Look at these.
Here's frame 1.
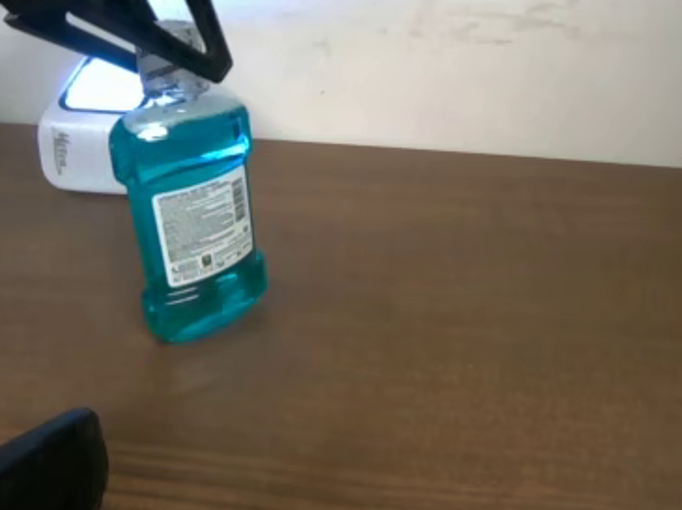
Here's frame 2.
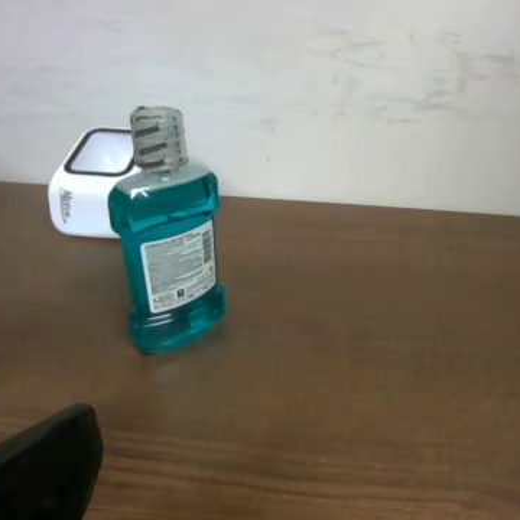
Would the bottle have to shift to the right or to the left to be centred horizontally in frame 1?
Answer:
right
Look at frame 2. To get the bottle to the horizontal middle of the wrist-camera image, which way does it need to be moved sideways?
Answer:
right
